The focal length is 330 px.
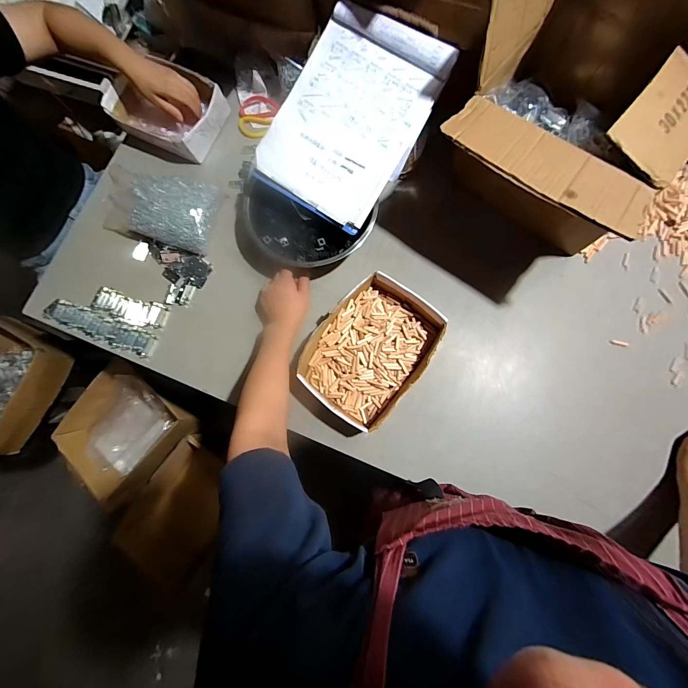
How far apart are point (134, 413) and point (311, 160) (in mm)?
849

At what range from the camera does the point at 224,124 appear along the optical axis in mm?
721

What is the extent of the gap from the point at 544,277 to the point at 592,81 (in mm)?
338

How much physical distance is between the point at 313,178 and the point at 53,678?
1978 millimetres

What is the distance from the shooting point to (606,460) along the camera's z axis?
57.5 centimetres

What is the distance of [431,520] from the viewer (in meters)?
0.300

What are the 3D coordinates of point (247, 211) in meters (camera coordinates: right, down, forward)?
(-0.182, -0.251, 0.618)

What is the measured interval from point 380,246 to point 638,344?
0.505 meters

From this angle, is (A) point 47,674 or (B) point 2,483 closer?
(A) point 47,674

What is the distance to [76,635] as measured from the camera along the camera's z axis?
4.173ft

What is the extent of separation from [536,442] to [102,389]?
3.533 feet

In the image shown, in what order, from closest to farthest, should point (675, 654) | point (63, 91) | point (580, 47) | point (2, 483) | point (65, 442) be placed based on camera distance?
point (675, 654)
point (580, 47)
point (65, 442)
point (63, 91)
point (2, 483)

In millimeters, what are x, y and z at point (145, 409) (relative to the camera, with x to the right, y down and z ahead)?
(-581, 193, 956)

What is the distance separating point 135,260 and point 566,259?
86.8 centimetres

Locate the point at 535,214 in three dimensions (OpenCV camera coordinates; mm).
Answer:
(378, -256, 644)

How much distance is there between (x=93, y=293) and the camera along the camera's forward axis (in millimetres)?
687

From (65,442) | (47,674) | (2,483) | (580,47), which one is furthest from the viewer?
(2,483)

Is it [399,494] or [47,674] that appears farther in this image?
[47,674]

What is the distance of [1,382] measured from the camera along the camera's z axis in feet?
2.708

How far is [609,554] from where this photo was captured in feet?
0.859

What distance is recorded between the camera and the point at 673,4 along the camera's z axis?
411mm

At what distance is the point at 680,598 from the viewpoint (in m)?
0.225

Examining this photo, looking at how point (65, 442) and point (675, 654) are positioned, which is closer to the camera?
point (675, 654)
